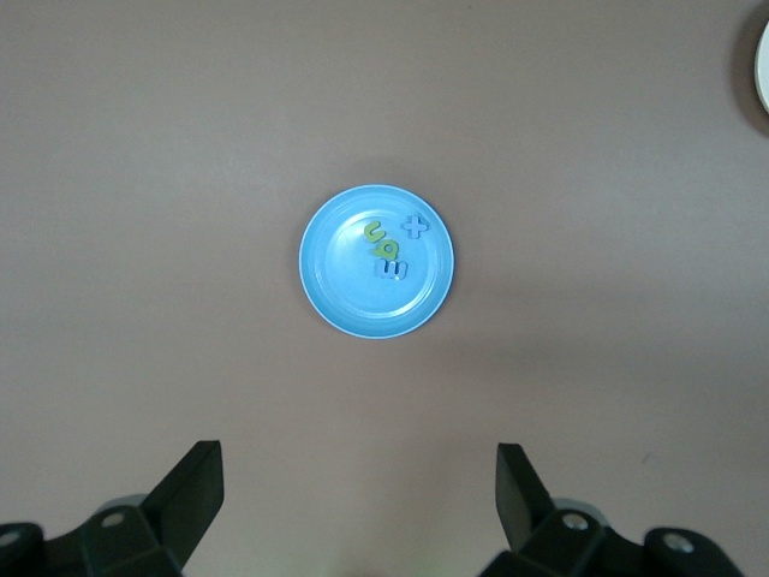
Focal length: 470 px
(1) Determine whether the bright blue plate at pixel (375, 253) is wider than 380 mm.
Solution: no
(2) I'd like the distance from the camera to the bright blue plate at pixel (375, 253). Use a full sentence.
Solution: The depth of the bright blue plate at pixel (375, 253) is 62.0 cm.
